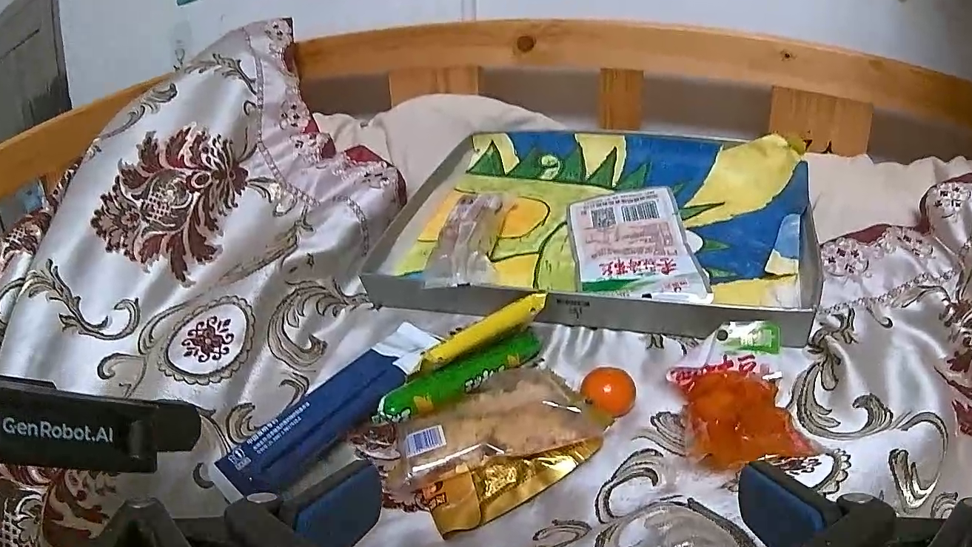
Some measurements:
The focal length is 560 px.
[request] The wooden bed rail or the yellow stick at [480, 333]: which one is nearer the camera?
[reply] The yellow stick.
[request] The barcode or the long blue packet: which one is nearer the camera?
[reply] The long blue packet.
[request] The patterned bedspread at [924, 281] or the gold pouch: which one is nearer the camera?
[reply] The gold pouch.
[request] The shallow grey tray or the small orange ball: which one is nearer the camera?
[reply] The small orange ball.
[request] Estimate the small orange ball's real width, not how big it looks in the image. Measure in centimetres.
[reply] ~3.5 cm.
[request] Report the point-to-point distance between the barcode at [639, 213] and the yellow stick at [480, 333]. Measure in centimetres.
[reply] ~21.1 cm.
